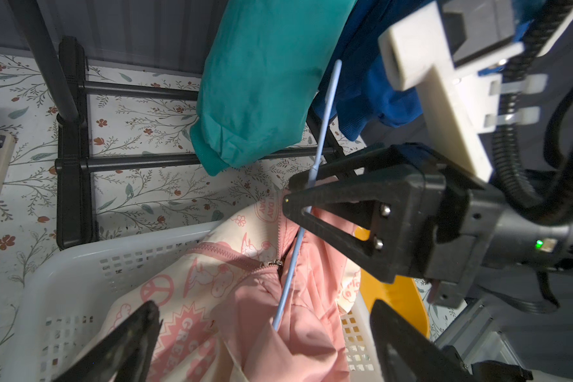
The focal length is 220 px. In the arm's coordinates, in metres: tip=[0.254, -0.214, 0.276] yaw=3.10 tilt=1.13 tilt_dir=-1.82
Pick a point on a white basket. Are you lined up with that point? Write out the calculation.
White basket: pixel (73, 289)
Going straight down, the gripper lands at: (199, 332)
Error right in the image ≈ -0.118 m
Error up in the image ≈ 0.032 m
Image right, in the arm's axes = (cos(yaw), sin(yaw)) = (cos(3.10), sin(3.10)) = (-0.999, 0.042)
Image up, in the arm's axes = (-sin(yaw), cos(yaw)) = (-0.042, -0.999)
Move = error right × image right + error up × image up = -0.118 × (-0.999, 0.042) + 0.032 × (-0.042, -0.999) = (0.117, -0.037) m
Target = tip + move = (0.254, -0.214) + (0.117, -0.037) = (0.371, -0.251) m
Length of the move = √(0.117² + (-0.037)²) = 0.123 m
Lined up (within 0.02 m)? 0.123 ≥ 0.02, so no
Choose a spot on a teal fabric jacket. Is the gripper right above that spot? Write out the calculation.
Teal fabric jacket: pixel (278, 33)
Going straight down, the gripper lands at: (199, 332)
Error right in the image ≈ -0.006 m (measured in the arm's xy plane; from this camera angle, the point appears right of the landing spot)
Error up in the image ≈ 0.158 m
Image right, in the arm's axes = (cos(yaw), sin(yaw)) = (cos(3.10), sin(3.10)) = (-0.999, 0.042)
Image up, in the arm's axes = (-sin(yaw), cos(yaw)) = (-0.042, -0.999)
Move = error right × image right + error up × image up = -0.006 × (-0.999, 0.042) + 0.158 × (-0.042, -0.999) = (-0.001, -0.158) m
Target = tip + move = (0.254, -0.214) + (-0.001, -0.158) = (0.253, -0.372) m
Length of the move = √((-0.001)² + (-0.158)²) = 0.158 m
Lined up (within 0.02 m)? 0.158 ≥ 0.02, so no
